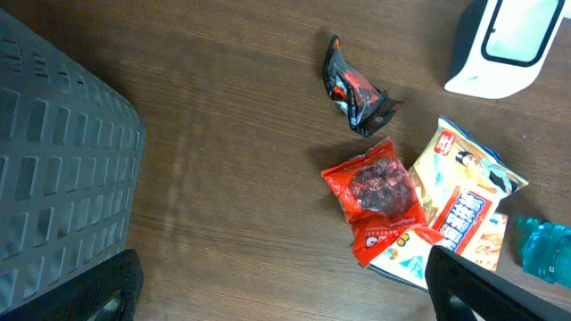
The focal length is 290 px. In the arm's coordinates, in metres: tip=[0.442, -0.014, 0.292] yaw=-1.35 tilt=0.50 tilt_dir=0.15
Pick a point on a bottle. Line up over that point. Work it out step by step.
Bottle: pixel (546, 249)
Spot straight below the gripper: (277, 194)
Error right in the picture ~ 0.353 m
Error up in the picture ~ -0.068 m
Picture right, in the arm's axes = (cos(yaw), sin(yaw)) = (cos(-1.35), sin(-1.35)) = (0.219, -0.976)
Picture up, in the arm's axes = (-sin(yaw), cos(yaw)) = (0.976, 0.219)
Move = error right * picture right + error up * picture up = 0.353 * (0.219, -0.976) + (-0.068) * (0.976, 0.219) = (0.011, -0.359) m
Target = tip + move = (0.442, -0.014) + (0.011, -0.359) = (0.453, -0.373) m
Length of the move = sqrt(0.011**2 + (-0.359)**2) = 0.359 m
Lined up already (within 0.02 m)? 0.359 >= 0.02, so no
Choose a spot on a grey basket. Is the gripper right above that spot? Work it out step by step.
Grey basket: pixel (72, 127)
Spot straight below the gripper: (277, 194)
Error right in the picture ~ -0.156 m
Error up in the picture ~ 0.064 m
Picture right, in the arm's axes = (cos(yaw), sin(yaw)) = (cos(-1.35), sin(-1.35)) = (0.219, -0.976)
Picture up, in the arm's axes = (-sin(yaw), cos(yaw)) = (0.976, 0.219)
Move = error right * picture right + error up * picture up = -0.156 * (0.219, -0.976) + 0.064 * (0.976, 0.219) = (0.028, 0.166) m
Target = tip + move = (0.442, -0.014) + (0.028, 0.166) = (0.470, 0.152) m
Length of the move = sqrt(0.028**2 + 0.166**2) = 0.168 m
Lined up (within 0.02 m)? 0.168 >= 0.02, so no
